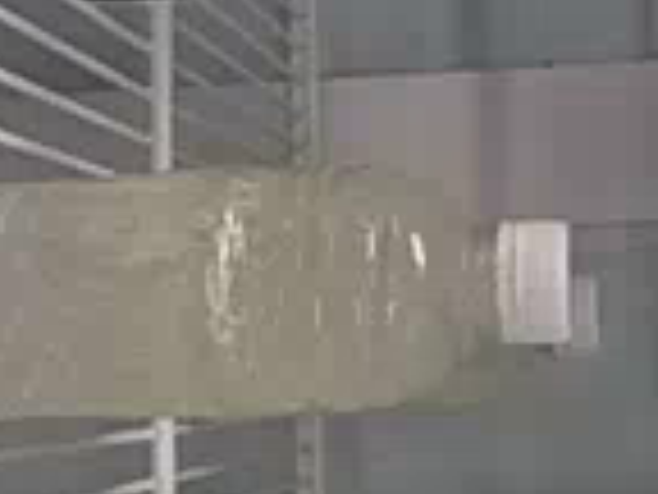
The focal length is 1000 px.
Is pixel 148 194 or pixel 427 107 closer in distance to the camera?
pixel 148 194

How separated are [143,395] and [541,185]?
30.2 centimetres

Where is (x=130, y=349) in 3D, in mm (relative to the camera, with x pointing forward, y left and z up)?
(241, 43, -23)

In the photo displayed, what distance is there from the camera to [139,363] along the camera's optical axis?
242mm

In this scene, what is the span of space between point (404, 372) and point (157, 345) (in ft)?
0.18

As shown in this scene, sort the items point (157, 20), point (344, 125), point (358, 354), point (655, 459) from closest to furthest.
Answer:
point (358, 354), point (157, 20), point (655, 459), point (344, 125)

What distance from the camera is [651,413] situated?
0.49 m

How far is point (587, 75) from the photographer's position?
1.639 feet

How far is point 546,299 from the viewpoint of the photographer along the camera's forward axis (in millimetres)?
230

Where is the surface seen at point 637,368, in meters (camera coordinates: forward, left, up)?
(0.495, -0.158, -0.063)

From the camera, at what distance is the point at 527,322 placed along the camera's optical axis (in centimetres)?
23.2

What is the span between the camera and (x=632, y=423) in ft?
1.61

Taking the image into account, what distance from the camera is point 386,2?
0.56 metres

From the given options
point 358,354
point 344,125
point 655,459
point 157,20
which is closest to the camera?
point 358,354

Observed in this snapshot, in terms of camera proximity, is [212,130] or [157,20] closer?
[157,20]

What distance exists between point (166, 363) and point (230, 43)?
1.145 ft

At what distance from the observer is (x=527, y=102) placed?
508mm

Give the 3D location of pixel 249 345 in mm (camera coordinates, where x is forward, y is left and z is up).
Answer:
(232, 16, -22)

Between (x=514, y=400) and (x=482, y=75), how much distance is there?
170 mm

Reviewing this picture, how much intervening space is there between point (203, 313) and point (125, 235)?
26mm

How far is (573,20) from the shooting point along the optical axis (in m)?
0.53

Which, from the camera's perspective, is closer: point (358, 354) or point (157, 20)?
point (358, 354)

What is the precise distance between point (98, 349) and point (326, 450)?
0.31 meters
